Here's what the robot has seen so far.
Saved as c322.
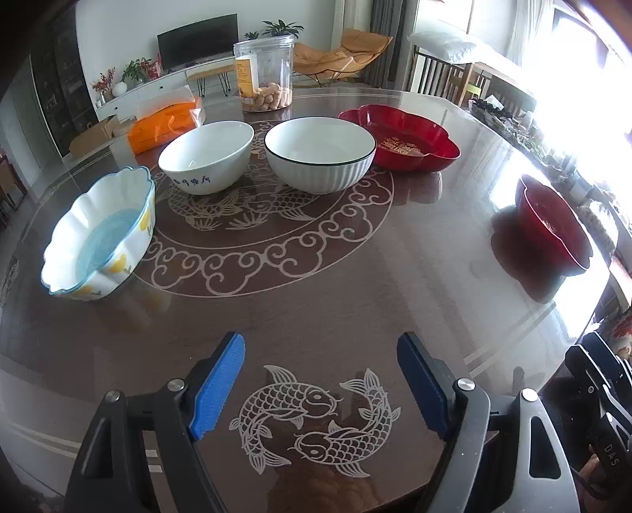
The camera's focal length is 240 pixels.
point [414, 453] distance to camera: 0.127 meters
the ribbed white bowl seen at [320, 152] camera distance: 0.251 meters
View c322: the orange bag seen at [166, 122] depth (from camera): 0.308 meters
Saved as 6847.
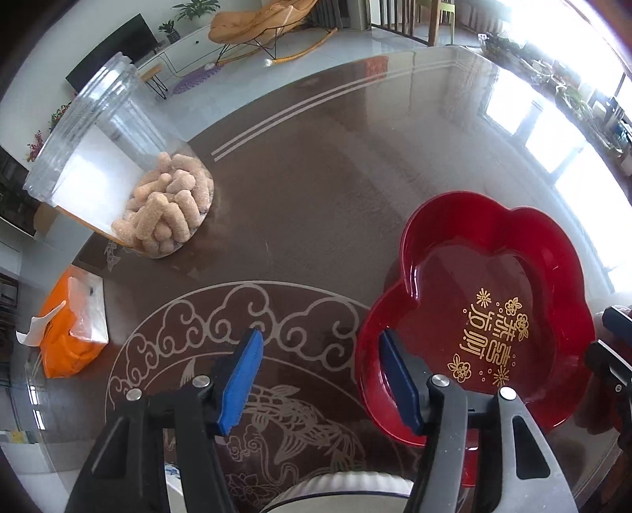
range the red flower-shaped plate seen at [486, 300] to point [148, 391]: 0.274 meters
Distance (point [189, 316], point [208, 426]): 0.130 meters
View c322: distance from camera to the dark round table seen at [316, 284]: 0.197 meters
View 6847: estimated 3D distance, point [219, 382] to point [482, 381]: 0.151 meters
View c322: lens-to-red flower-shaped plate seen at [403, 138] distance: 0.337 meters
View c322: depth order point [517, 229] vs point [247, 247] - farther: Point [517, 229]
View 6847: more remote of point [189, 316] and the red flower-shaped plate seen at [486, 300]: Point [189, 316]
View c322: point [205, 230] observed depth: 0.224 meters
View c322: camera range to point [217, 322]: 0.175 meters
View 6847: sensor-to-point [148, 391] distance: 0.153 meters
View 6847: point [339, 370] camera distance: 0.142 meters
